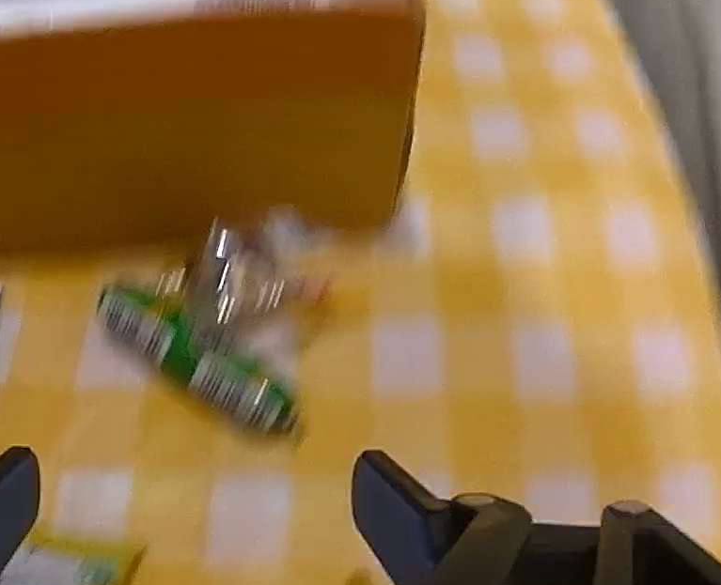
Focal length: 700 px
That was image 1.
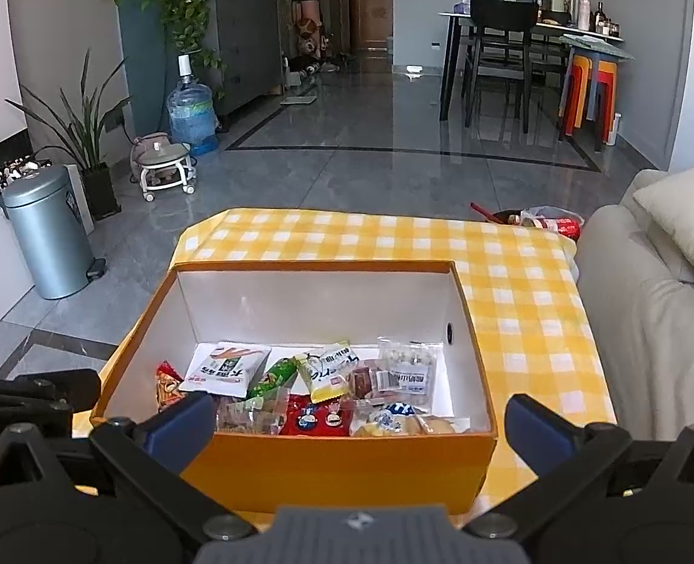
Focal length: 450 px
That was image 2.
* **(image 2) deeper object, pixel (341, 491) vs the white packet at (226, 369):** the white packet at (226, 369)
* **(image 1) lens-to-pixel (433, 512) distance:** 0.102 meters
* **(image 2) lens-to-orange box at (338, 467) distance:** 0.293 meters
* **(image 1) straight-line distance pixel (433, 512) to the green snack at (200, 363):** 0.153 meters
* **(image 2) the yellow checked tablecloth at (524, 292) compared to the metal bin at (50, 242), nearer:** the yellow checked tablecloth
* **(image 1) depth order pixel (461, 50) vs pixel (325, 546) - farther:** pixel (461, 50)
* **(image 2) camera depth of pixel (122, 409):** 0.335 meters
